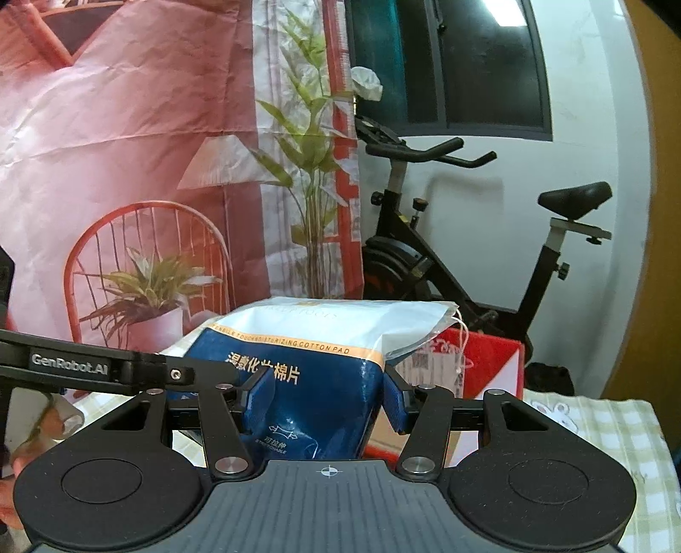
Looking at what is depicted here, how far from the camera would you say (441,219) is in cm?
125.1

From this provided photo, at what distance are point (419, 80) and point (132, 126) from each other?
133.6 centimetres

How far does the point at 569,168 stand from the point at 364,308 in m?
1.181

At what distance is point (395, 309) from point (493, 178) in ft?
3.854

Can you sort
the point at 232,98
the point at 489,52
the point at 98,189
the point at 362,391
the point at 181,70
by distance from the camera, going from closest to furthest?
the point at 362,391
the point at 98,189
the point at 181,70
the point at 232,98
the point at 489,52

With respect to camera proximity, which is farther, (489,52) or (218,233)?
(489,52)

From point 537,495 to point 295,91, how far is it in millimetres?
947

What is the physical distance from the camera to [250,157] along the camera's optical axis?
2.355 feet

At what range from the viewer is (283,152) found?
2.571ft

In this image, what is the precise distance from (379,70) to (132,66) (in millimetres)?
1376

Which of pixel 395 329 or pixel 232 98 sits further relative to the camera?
pixel 232 98

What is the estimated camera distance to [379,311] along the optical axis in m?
0.160

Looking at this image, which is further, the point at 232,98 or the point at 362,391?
the point at 232,98

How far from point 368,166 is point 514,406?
1354mm

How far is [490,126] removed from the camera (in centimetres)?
106.7

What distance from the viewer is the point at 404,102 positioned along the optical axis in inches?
52.87

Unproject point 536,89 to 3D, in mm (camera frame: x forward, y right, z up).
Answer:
(868, 857, 852)

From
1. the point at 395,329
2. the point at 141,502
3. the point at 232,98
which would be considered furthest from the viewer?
the point at 232,98

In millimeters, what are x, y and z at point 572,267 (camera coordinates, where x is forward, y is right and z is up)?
(924, 924, 114)

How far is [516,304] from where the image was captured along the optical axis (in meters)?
1.122

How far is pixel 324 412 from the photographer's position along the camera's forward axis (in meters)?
0.130

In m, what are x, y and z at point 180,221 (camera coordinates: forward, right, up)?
(0.631, -0.320, 0.167)

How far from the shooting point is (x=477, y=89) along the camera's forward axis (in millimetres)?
1046
